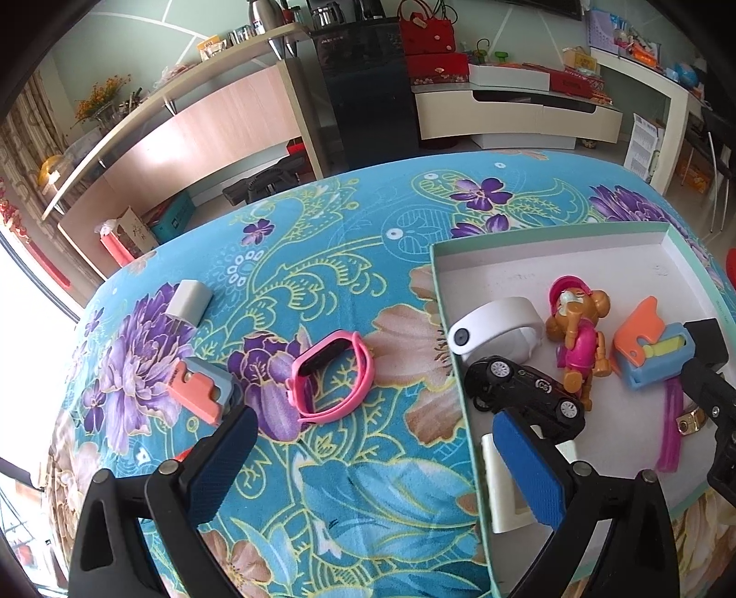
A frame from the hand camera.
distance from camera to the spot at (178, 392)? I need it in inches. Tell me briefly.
The depth of the spot at (178, 392) is 7.1 in.

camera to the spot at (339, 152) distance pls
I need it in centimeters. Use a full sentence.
Relative to the camera, the spot at (339, 152) sits at a depth of 125.4 cm.

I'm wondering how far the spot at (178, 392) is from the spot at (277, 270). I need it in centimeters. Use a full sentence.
A straight line from the spot at (277, 270) to the spot at (178, 392) would be 14.1 cm long.

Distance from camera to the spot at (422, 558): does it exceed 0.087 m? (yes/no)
yes

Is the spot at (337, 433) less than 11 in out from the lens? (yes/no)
yes

